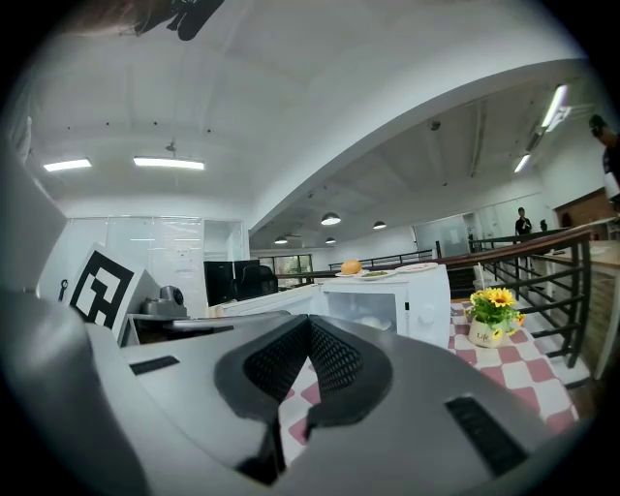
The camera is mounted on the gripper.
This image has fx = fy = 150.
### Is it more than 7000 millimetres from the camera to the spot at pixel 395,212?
No.

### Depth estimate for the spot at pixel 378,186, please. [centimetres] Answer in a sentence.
The distance between the lens and the spot at pixel 378,186 is 381.6 centimetres.

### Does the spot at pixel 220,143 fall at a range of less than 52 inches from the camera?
No.

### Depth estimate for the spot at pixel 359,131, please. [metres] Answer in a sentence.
The camera sees the spot at pixel 359,131 at a depth of 1.126 metres.

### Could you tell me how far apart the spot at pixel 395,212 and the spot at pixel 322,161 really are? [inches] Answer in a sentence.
The real-world distance between the spot at pixel 395,212 and the spot at pixel 322,161 is approximately 168.2 inches.

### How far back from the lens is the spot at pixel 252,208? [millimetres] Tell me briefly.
The depth of the spot at pixel 252,208 is 3380 millimetres.

